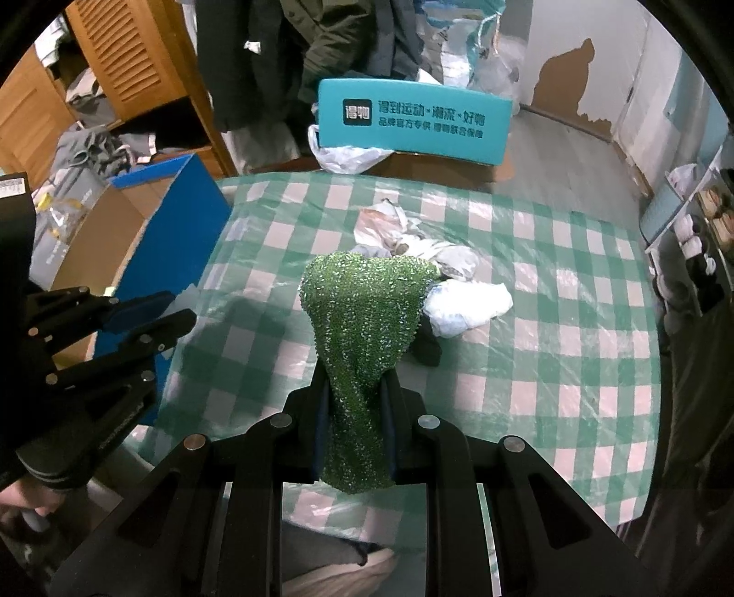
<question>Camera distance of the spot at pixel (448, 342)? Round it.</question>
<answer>approx. 28 centimeters</answer>
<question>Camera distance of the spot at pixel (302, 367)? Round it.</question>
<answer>approx. 27 centimeters</answer>
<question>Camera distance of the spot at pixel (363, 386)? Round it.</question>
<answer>approx. 10 centimeters</answer>
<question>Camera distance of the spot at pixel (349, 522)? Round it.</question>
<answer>approx. 18 centimeters</answer>
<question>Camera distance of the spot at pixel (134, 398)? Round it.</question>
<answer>approx. 9 centimeters</answer>
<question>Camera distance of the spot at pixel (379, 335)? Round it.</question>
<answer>approx. 11 centimeters</answer>
